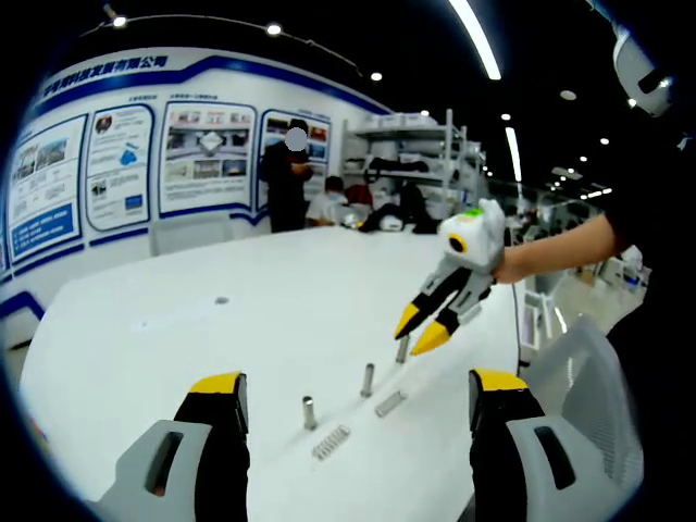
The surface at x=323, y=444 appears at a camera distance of 21 centimetres.
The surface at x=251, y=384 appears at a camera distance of 28 centimetres.
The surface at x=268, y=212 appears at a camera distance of 232 centimetres.
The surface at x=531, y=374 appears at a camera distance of 27 centimetres.
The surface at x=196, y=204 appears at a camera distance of 169 centimetres.
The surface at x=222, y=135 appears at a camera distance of 164 centimetres.
